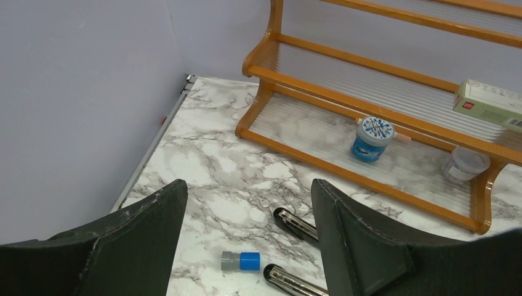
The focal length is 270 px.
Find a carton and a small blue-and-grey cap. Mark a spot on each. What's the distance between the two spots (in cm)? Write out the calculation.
Carton: at (489, 102), depth: about 40.5 cm
Small blue-and-grey cap: at (240, 261), depth: about 41.1 cm
Gap in the image plane: about 45.6 cm
Depth gap = 41.1 - 40.5 = 0.6 cm
Straight-line distance = sqrt(gap in the image plane^2 + depth gap^2) = sqrt(45.6^2 + 0.6^2) = 45.6 cm
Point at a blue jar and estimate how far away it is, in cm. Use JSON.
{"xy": [372, 139], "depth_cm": 49.4}
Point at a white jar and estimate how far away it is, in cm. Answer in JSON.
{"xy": [465, 165], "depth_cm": 47.9}
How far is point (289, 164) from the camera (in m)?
0.55
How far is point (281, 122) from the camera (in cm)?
62.4
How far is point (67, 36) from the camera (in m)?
0.37
